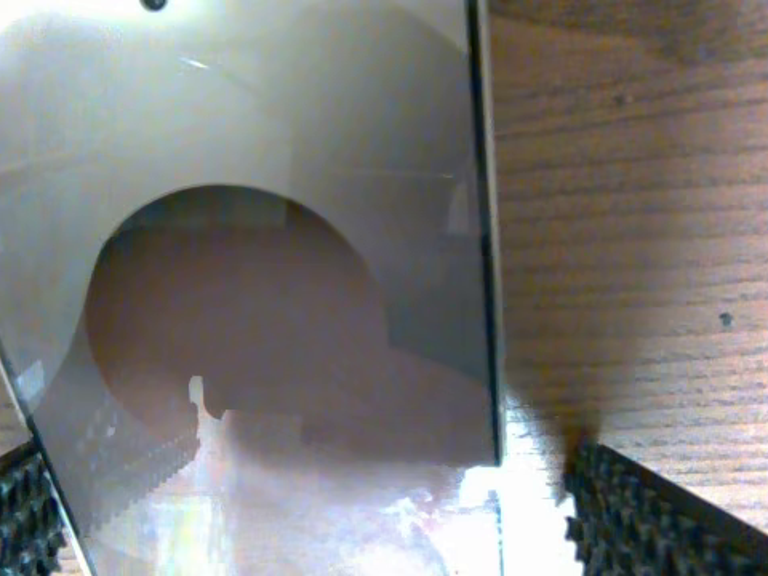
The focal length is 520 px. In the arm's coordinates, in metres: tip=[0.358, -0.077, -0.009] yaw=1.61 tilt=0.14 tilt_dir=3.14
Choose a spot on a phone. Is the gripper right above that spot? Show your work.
Phone: pixel (205, 160)
Going straight down, the gripper lands at: (327, 468)
Gap right in the picture ≈ -0.019 m
Gap up in the picture ≈ 0.056 m
Picture right, in the arm's axes = (cos(yaw), sin(yaw)) = (cos(1.61), sin(1.61)) = (-0.039, 0.999)
Picture up, in the arm's axes = (-sin(yaw), cos(yaw)) = (-0.999, -0.039)
Move = gap right × picture right + gap up × picture up = -0.019 × (-0.039, 0.999) + 0.056 × (-0.999, -0.039) = (-0.055, -0.021) m
Target = tip + move = (0.358, -0.077) + (-0.055, -0.021) = (0.303, -0.098) m
Distance to move = √((-0.055)² + (-0.021)²) = 0.059 m
Lined up (within 0.02 m)? 0.059 ≥ 0.02, so no
